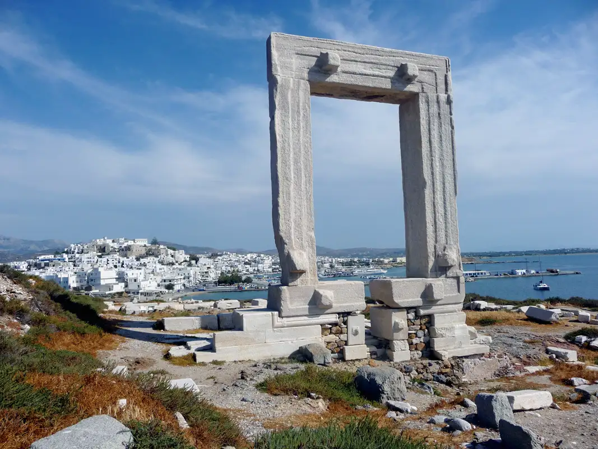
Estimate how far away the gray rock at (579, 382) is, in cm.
746.3
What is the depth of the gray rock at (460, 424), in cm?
492.6
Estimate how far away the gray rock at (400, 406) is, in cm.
577.9
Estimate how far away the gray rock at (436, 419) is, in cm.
524.2
